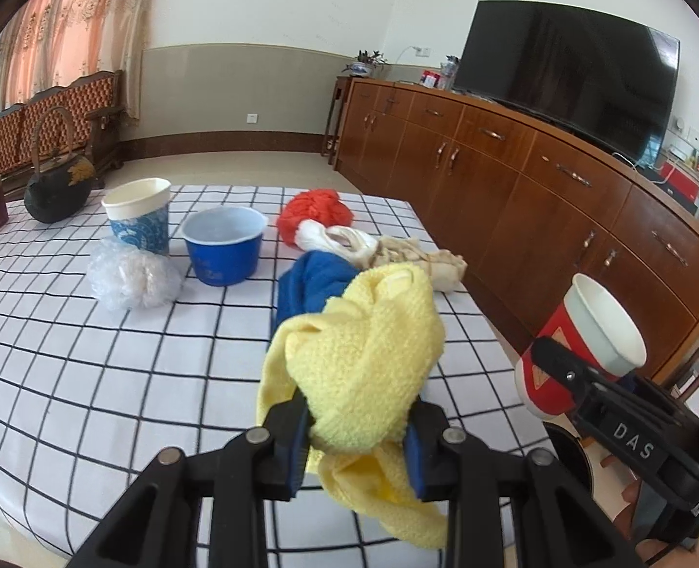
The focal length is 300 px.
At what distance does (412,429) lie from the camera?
0.08 m

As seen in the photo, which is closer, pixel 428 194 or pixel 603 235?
pixel 603 235

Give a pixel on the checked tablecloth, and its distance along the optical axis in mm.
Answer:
(120,386), 160 mm

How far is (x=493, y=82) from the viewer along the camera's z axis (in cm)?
113.5

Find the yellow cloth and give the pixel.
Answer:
(363, 357)

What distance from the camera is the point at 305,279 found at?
25.7cm

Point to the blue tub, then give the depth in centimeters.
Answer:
[224, 245], 23.5 centimeters

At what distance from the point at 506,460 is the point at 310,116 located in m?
2.80

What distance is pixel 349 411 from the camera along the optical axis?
80 mm

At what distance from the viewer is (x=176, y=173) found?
5.646ft

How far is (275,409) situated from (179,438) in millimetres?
117

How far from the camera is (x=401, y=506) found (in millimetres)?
91

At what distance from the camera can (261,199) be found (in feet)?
1.44

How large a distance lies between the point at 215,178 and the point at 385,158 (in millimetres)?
1087

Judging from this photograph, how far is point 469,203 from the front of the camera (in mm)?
1116

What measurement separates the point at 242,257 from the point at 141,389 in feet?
0.47

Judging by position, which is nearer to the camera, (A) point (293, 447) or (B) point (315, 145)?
(A) point (293, 447)

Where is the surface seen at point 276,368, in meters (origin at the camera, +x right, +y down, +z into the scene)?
(-0.027, 0.031, 0.105)

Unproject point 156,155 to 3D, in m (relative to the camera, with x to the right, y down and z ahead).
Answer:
(-1.645, -1.131, 1.984)

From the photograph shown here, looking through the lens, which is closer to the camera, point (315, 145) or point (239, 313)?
point (239, 313)
